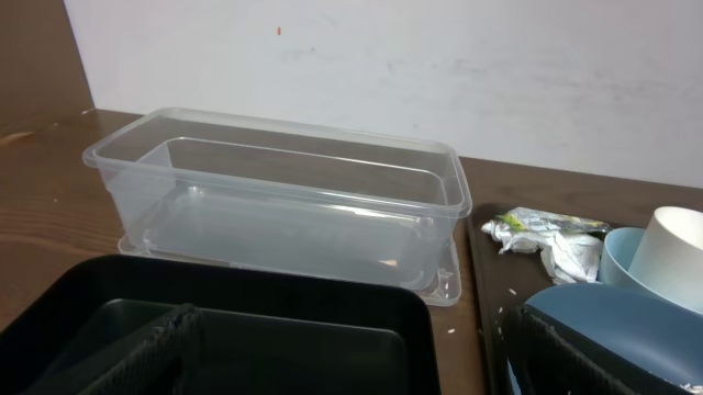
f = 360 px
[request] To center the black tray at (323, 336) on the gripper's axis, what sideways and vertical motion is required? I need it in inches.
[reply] 0.9 to the left; 5.9 down
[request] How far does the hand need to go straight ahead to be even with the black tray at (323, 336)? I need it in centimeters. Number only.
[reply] 13.3
